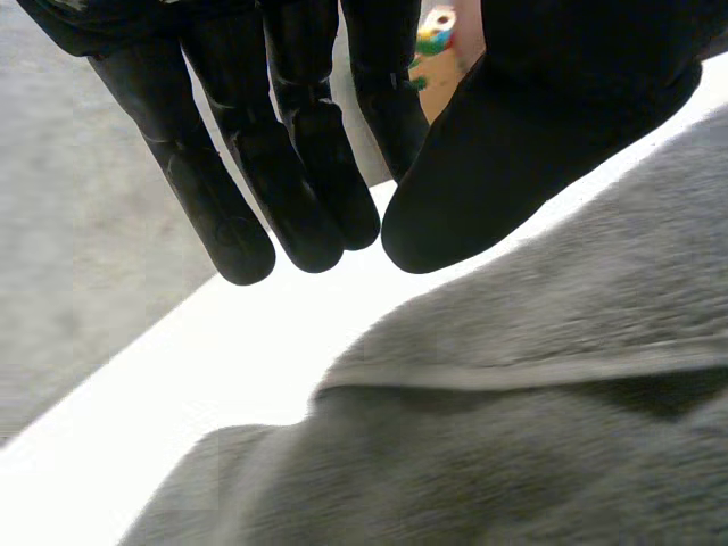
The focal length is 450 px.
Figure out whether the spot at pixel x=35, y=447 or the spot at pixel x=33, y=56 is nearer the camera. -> the spot at pixel x=35, y=447
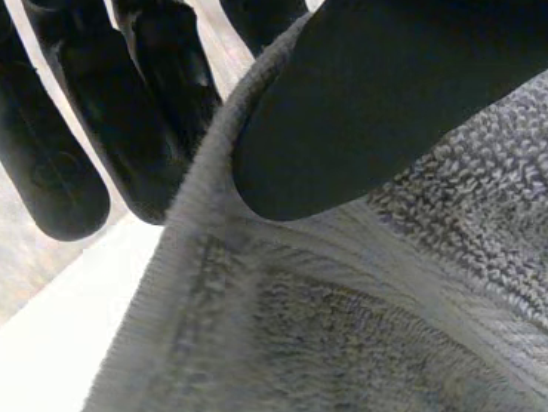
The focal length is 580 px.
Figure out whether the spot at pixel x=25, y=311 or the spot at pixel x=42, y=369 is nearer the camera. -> the spot at pixel x=42, y=369
